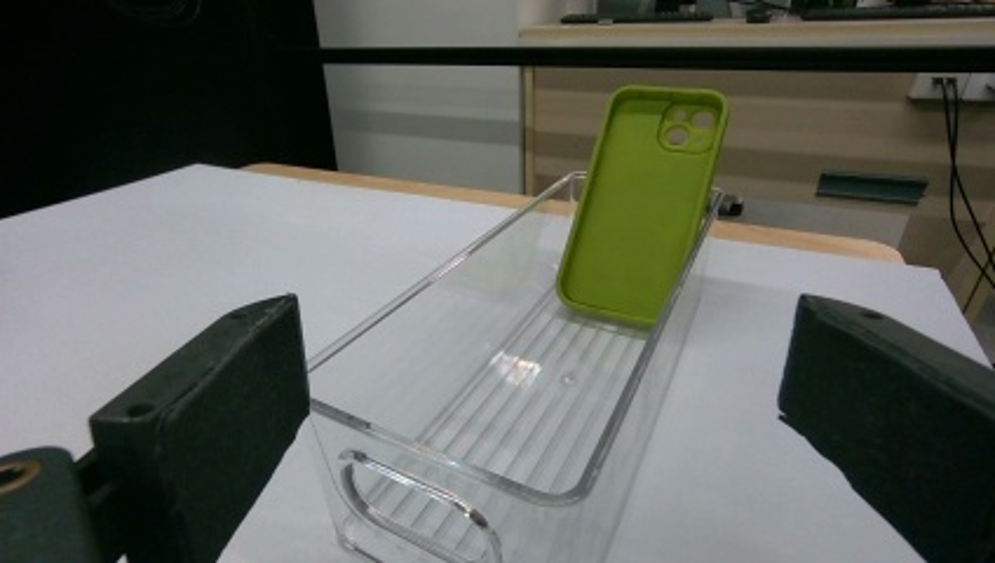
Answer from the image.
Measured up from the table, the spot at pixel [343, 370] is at 2.5 inches.
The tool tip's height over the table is 4.4 inches.
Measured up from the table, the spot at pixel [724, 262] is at 0.0 inches.
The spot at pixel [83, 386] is 0.0 inches above the table.
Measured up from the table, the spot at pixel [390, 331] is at 2.5 inches.
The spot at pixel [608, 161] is 3.2 inches above the table.
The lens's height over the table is 6.8 inches.
